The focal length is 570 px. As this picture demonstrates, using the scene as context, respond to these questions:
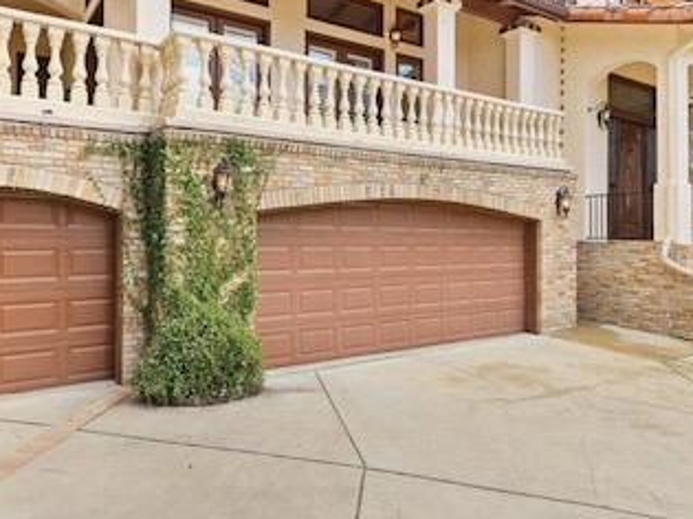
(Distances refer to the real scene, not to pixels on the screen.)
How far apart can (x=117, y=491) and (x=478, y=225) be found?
21.6 feet

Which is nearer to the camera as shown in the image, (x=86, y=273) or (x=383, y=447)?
(x=383, y=447)

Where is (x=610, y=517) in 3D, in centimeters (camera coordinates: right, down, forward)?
(173, 167, 362)

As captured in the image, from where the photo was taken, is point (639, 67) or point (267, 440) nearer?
point (267, 440)

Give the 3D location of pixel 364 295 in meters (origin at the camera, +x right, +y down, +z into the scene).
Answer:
(0.30, 0.49, 8.06)

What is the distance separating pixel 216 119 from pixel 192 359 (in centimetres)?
262

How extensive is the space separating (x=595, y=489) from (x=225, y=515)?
8.42 feet

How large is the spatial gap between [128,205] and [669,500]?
5.75 meters

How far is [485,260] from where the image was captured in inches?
365

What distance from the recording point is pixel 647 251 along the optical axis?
9.70 m

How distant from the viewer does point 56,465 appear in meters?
4.58

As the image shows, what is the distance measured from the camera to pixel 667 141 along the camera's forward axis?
1014 cm

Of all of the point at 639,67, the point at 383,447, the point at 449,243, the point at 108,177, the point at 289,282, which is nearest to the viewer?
the point at 383,447

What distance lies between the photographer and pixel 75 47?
6222 mm

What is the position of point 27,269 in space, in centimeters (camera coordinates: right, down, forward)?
(-323, 8, 625)

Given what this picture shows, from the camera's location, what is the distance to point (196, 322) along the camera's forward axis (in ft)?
20.1

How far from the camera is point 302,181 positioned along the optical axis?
7.11m

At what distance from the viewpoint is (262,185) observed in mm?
6819

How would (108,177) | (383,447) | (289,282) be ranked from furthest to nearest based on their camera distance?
1. (289,282)
2. (108,177)
3. (383,447)

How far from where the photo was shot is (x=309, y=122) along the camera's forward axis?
729 centimetres

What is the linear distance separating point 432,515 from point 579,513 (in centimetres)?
98

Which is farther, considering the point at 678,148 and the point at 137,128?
the point at 678,148

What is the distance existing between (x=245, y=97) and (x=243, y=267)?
2.02 meters
